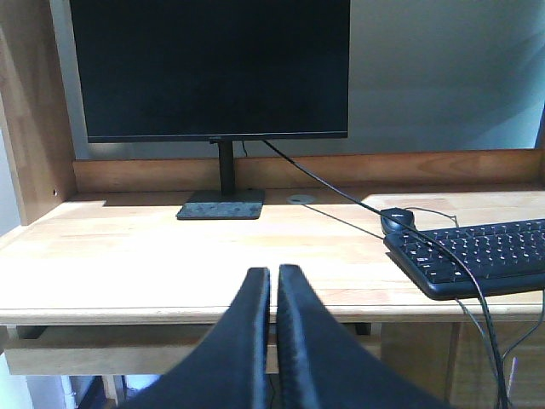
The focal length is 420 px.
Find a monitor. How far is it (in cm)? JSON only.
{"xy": [209, 69], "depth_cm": 83.2}
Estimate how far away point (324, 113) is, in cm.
85.9
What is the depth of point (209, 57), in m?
0.82
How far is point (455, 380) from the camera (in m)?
0.61
